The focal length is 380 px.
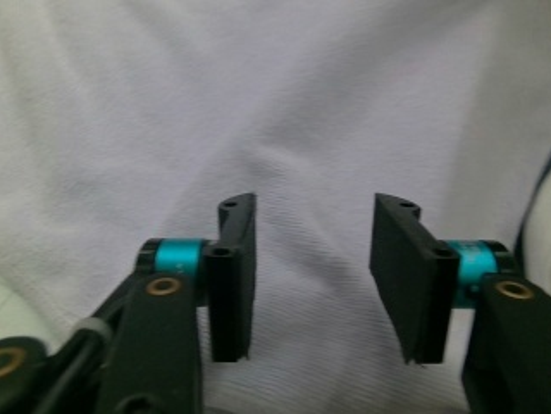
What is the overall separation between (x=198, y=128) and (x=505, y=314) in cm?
14.1

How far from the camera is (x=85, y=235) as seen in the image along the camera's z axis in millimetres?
142

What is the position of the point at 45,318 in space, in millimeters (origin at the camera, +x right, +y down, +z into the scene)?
(-78, 38, 126)

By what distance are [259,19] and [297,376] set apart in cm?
18.5

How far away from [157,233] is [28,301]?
0.159ft

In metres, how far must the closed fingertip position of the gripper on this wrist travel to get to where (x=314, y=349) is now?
0.039

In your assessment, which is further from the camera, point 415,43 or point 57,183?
point 415,43

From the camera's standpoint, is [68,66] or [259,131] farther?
[68,66]

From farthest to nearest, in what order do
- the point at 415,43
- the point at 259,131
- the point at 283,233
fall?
the point at 415,43, the point at 259,131, the point at 283,233

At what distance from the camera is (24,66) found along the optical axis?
0.194m

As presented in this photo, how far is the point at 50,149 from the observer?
0.165 m

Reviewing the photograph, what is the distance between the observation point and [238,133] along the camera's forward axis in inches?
6.50

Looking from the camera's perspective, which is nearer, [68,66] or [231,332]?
[231,332]

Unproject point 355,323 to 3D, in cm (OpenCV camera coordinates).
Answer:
(2.7, 3.9, 12.3)

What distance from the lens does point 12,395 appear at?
0.050 m

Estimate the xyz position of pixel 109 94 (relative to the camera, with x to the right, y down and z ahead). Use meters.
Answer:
(-0.081, -0.055, 0.182)

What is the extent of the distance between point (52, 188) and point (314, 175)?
10.8 cm

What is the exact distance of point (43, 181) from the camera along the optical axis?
15.6 centimetres

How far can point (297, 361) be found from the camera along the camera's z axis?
118 mm

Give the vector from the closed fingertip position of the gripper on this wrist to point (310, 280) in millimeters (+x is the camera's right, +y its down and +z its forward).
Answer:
(2, 18, 18)

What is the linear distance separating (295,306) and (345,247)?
0.095 feet

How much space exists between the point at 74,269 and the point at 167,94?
0.092 m

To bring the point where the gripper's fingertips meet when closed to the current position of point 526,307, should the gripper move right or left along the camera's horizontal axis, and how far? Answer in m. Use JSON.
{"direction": "right", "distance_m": 0.032}

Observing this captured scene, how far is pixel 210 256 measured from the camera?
0.075 metres

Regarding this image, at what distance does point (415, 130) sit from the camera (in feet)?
0.534

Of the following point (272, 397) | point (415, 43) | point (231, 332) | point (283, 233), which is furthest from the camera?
point (415, 43)

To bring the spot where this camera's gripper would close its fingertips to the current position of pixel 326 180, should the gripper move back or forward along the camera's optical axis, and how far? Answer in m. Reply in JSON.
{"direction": "forward", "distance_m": 0.040}
